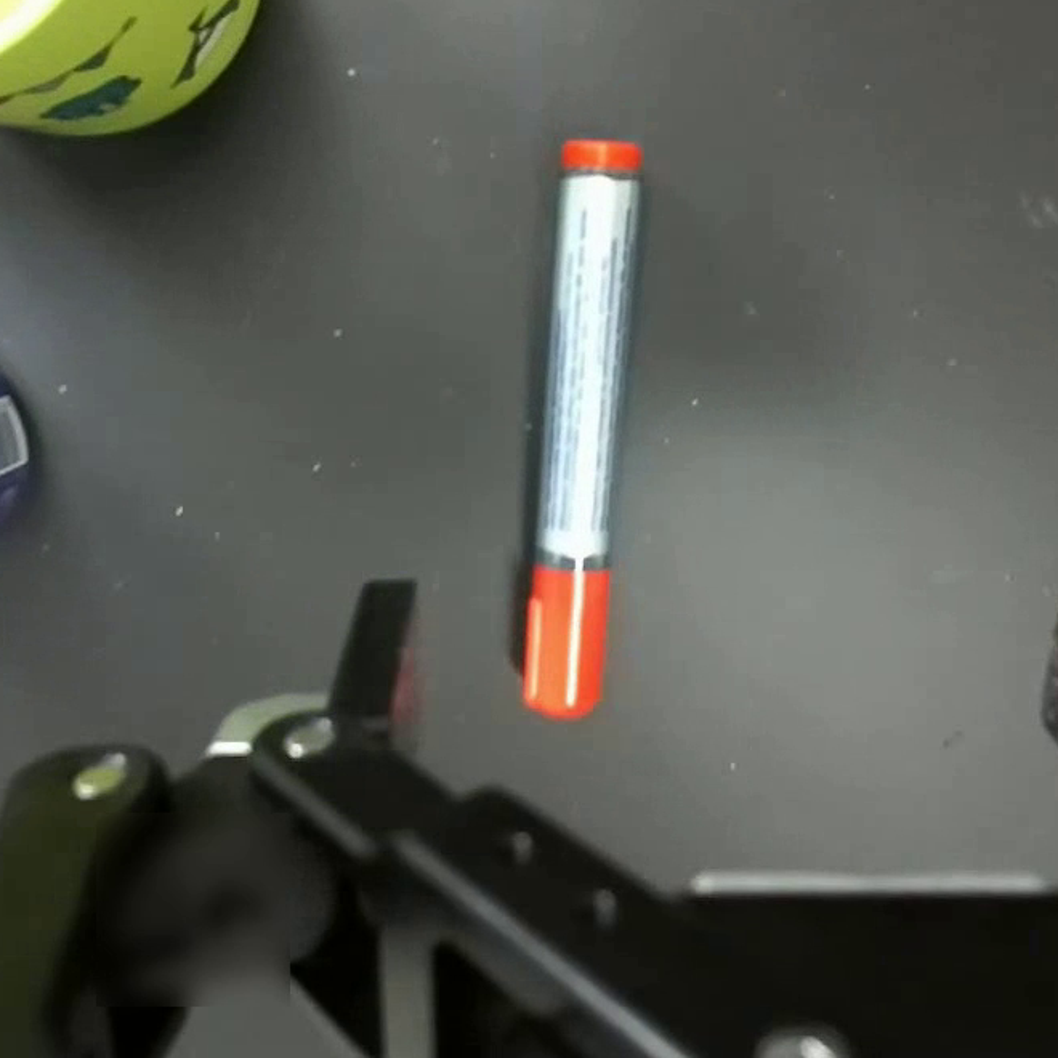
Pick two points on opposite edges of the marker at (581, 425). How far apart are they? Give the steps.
Real size ~ 13.2 cm
Edges: (559, 719), (603, 142)
Size in the image = sqrt((603 - 559)**2 + (719 - 142)**2) = 579 px
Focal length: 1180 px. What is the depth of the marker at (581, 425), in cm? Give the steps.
Distance from the camera = focal length * real size / size in the image = 1180 * 13.2 / 579 = 26.9 cm
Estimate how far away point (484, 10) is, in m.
0.257
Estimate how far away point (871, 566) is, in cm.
28.5
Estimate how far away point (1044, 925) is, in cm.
9.2
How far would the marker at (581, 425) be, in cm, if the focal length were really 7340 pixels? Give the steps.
Distance from the camera = focal length * real size / size in the image = 7340 * 13.2 / 579 = 167.3 cm
